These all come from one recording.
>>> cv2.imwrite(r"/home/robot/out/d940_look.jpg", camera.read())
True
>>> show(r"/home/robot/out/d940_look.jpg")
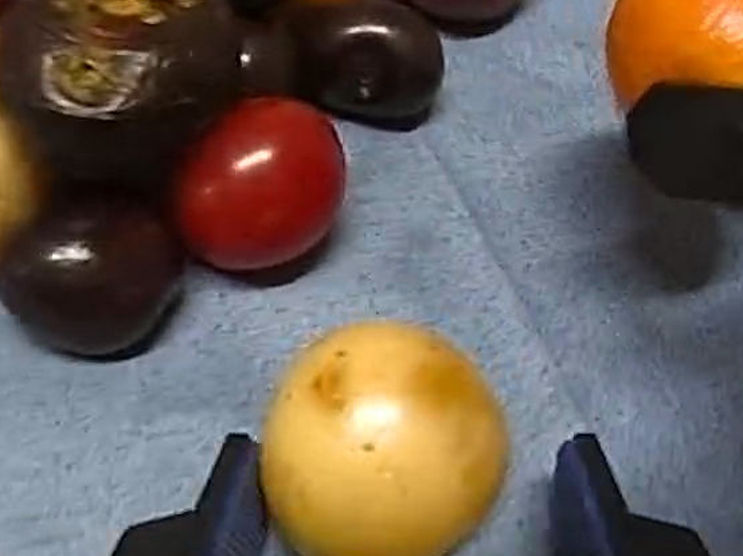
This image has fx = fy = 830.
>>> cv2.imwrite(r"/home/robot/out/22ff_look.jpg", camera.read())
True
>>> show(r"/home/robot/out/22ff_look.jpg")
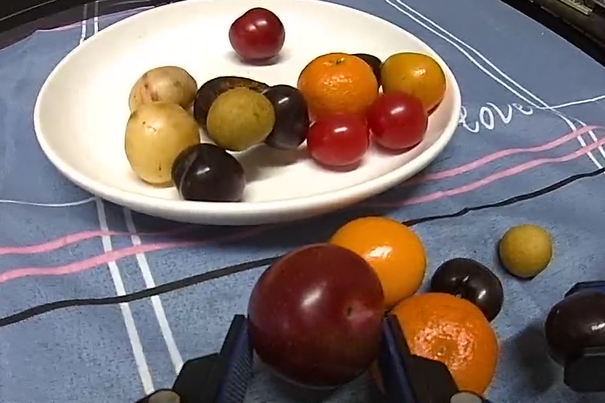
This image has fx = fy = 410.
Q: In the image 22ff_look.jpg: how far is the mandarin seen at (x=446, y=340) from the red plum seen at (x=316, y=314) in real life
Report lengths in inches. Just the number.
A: 1.9
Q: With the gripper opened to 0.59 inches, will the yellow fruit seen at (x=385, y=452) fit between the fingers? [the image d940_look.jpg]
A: No
